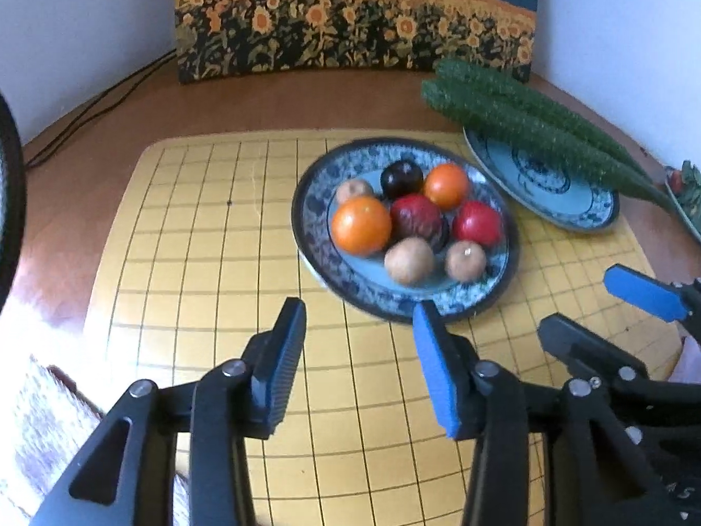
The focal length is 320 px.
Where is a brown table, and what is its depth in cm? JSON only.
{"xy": [83, 235], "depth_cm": 17.2}
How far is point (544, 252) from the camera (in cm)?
20.5
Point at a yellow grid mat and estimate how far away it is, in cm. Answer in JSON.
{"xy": [204, 266], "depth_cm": 17.1}
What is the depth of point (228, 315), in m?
0.16
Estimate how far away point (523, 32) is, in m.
0.36
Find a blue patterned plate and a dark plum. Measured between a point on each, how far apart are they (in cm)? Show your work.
Blue patterned plate: at (317, 244), depth ≈ 18.0 cm
Dark plum: at (401, 176), depth ≈ 19.3 cm
Offset across the image ≈ 6.4 cm
Depth offset = 19.3 - 18.0 = 1.3 cm
Total distance = √(offset across the image² + depth offset²) = √(6.4² + 1.3²) = 6.5 cm
